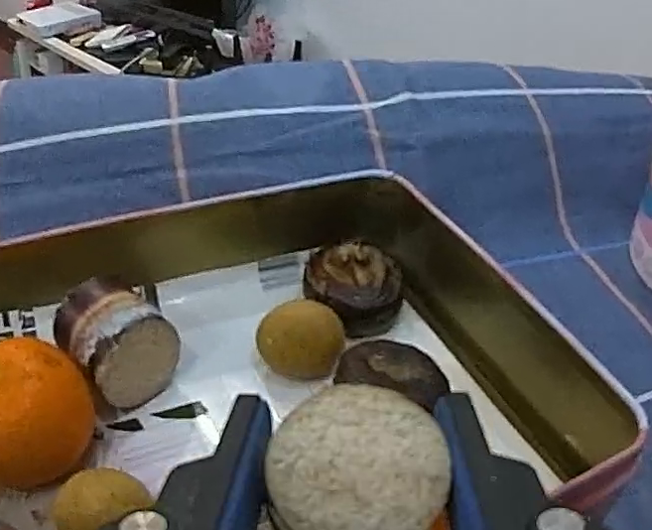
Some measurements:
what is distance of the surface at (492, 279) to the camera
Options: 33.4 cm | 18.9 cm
18.9 cm
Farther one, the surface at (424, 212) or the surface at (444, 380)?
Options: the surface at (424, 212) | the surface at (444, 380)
the surface at (424, 212)
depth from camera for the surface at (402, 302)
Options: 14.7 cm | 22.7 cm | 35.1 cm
22.7 cm
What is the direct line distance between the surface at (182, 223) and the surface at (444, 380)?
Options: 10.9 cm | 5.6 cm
10.9 cm
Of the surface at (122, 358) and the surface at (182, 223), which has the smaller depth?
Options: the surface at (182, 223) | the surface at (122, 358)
the surface at (122, 358)
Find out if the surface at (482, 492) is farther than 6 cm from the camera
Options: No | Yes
Yes
